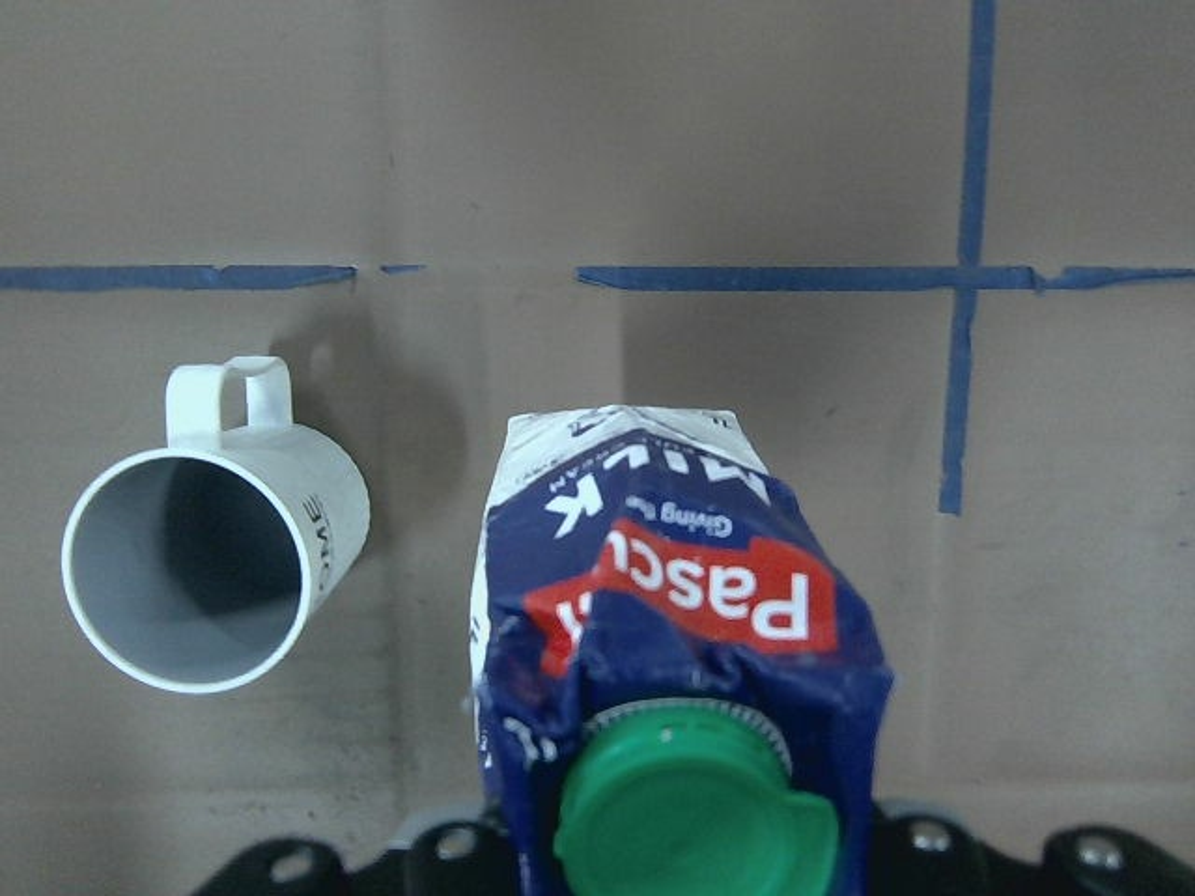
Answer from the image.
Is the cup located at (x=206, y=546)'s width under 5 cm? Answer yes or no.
No.

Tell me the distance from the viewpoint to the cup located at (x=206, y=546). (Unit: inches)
14.6

